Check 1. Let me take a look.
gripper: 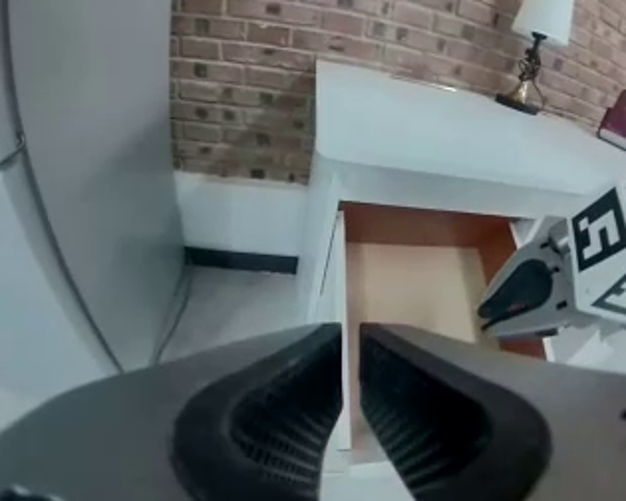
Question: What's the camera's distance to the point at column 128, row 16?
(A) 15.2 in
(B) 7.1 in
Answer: A

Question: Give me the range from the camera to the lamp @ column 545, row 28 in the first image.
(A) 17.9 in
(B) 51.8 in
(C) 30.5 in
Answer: A

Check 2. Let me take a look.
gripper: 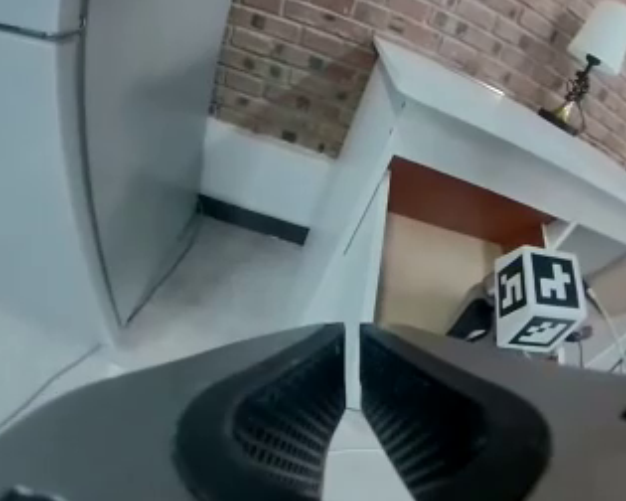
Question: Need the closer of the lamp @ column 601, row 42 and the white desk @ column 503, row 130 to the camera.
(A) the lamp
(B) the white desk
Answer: B

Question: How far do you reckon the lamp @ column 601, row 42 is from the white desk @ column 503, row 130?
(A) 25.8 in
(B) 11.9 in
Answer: A

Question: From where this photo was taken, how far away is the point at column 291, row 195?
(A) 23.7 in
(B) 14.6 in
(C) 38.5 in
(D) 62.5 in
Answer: C

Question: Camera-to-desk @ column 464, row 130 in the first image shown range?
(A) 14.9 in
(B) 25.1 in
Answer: A

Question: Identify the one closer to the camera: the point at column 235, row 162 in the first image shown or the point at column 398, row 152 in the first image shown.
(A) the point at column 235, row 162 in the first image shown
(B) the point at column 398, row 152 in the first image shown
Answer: B

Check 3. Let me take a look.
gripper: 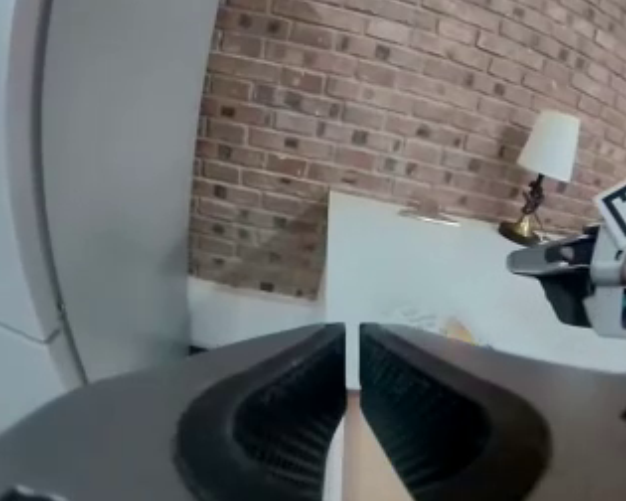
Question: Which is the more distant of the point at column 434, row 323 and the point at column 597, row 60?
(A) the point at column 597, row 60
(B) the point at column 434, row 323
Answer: A

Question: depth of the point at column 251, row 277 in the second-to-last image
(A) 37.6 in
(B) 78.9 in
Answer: A

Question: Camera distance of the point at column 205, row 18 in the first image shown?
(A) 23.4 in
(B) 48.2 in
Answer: A

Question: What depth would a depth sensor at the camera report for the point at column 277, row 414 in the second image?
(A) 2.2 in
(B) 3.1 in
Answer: B

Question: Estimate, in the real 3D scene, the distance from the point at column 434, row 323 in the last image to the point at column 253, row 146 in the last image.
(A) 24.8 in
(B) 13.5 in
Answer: A

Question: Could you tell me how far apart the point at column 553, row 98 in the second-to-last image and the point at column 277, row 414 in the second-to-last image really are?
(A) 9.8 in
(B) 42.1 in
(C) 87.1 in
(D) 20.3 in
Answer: B

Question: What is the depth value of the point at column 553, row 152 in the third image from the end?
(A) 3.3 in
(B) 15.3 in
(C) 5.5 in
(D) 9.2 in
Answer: B

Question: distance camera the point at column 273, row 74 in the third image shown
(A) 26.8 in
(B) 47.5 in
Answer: A

